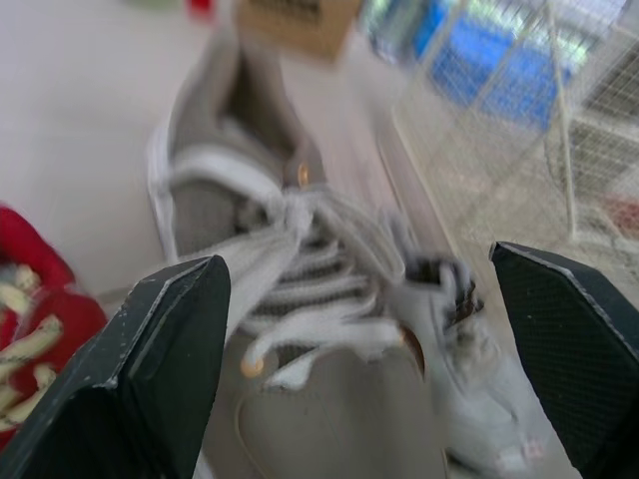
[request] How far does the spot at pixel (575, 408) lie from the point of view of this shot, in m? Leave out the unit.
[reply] 0.068
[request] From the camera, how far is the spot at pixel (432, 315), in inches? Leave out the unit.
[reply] 8.3
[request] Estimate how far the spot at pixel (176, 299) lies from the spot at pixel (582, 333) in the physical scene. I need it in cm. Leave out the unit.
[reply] 6.9
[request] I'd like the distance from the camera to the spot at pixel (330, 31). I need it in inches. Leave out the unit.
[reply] 16.6
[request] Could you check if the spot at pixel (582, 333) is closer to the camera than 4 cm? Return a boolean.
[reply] False
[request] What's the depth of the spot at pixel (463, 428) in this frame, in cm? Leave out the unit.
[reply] 19.6
